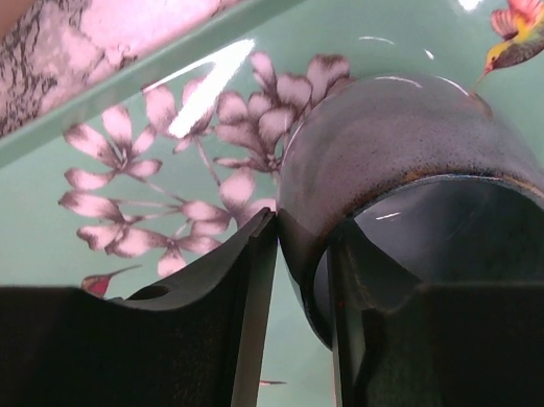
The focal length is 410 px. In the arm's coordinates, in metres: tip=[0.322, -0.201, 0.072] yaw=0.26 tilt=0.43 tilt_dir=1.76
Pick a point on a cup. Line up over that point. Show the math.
Cup: at (406, 157)
Going straight down, the gripper lands at: (301, 215)
Error right in the image: about 0.030 m
Error up in the image: about 0.034 m
Image right, in the arm's axes = (cos(yaw), sin(yaw)) = (cos(0.26), sin(0.26)) = (0.966, 0.257)
Image up, in the arm's axes = (-sin(yaw), cos(yaw)) = (-0.257, 0.966)
Move = error right * image right + error up * image up = 0.030 * (0.966, 0.257) + 0.034 * (-0.257, 0.966) = (0.020, 0.041) m
Goal = tip + move = (0.322, -0.201) + (0.020, 0.041) = (0.342, -0.160) m
Length of the move = sqrt(0.020^2 + 0.041^2) = 0.046 m
Lined up before moving (within 0.02 m)? 0.046 >= 0.02, so no
